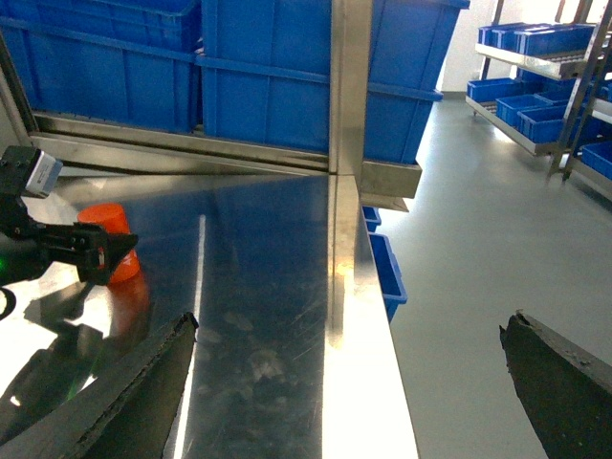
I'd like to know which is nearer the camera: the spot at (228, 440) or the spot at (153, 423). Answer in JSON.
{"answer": "spot at (153, 423)"}
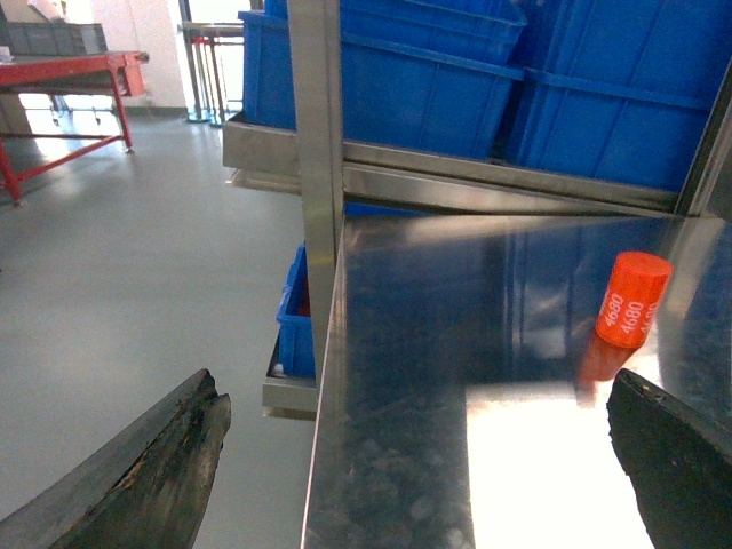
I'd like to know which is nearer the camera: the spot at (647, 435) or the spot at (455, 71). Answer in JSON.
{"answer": "spot at (647, 435)"}
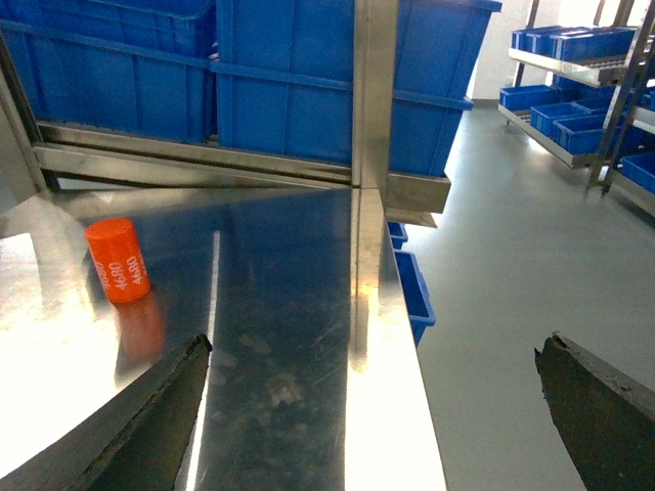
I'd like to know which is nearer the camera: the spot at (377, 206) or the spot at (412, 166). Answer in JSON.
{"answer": "spot at (377, 206)"}
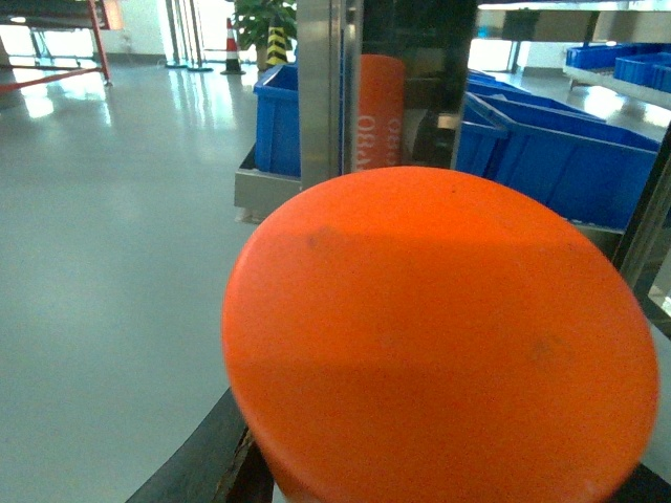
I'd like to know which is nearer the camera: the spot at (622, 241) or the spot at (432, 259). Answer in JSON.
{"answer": "spot at (432, 259)"}
